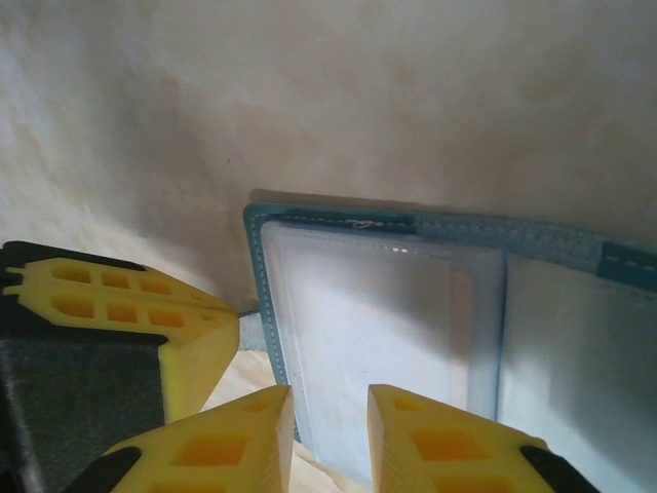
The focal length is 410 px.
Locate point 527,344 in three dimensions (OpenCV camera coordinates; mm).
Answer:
(47, 22, 94)

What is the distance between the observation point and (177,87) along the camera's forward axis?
0.134m

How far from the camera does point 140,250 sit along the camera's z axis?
0.617 ft

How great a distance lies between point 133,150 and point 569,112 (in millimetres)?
150

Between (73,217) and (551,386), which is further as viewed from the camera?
(73,217)

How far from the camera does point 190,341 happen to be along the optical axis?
11.1 centimetres

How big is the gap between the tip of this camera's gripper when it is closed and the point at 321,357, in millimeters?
39

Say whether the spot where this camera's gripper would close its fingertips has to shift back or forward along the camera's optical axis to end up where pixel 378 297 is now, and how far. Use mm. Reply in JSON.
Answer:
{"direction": "forward", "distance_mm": 17}

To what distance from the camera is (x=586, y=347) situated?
0.087 meters

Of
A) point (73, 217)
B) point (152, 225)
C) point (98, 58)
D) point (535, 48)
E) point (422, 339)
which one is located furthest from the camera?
point (73, 217)

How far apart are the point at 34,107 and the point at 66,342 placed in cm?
15.8

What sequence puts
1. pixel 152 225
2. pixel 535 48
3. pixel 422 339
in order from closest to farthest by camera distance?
pixel 535 48
pixel 422 339
pixel 152 225

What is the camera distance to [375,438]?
0.272ft

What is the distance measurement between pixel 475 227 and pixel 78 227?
0.679 ft

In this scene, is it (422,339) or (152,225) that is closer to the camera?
(422,339)

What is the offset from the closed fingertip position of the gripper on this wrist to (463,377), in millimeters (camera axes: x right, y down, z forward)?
(35, -2, 12)

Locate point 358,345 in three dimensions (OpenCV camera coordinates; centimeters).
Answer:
(0.9, 2.8, 12.1)

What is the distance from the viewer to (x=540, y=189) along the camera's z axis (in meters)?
0.086

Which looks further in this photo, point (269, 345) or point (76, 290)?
point (269, 345)

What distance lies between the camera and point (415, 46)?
0.089 metres

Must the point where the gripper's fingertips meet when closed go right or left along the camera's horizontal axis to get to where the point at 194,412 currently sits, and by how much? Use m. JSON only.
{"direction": "left", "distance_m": 0.041}

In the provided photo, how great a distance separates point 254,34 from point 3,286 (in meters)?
0.093

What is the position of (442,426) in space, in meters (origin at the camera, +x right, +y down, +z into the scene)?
(0.020, 0.031, 0.070)

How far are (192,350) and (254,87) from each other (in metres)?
0.077

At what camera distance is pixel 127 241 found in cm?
19.2

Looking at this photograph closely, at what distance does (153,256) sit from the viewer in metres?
0.184

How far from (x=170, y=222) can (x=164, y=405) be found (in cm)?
8.1
